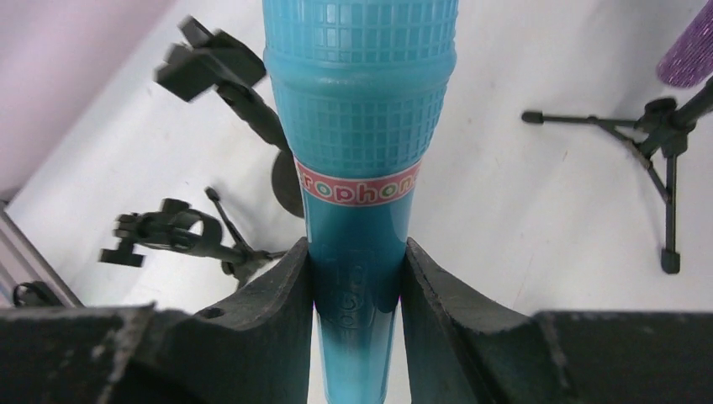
So how far away from us is the surface at [425, 209] in this picture? (in metres) 0.392 meters
What's the depth of the surface at [225, 155] in this frame? (in metres) 0.478 meters
In this picture, how far from the camera is the surface at [598, 80]? (in metres) 0.386 meters
camera distance: the surface at [257, 196] less than the surface at [262, 316]? Answer yes or no. no
What's the depth of the surface at [407, 306] in this frame? (in metres) 0.119 meters
Along the viewing direction, how far away is the surface at [621, 47]? (in metres) 0.390 meters
What is the true 3D distance from the surface at [262, 316] to the surface at [621, 47]? (in metres) 0.481 meters
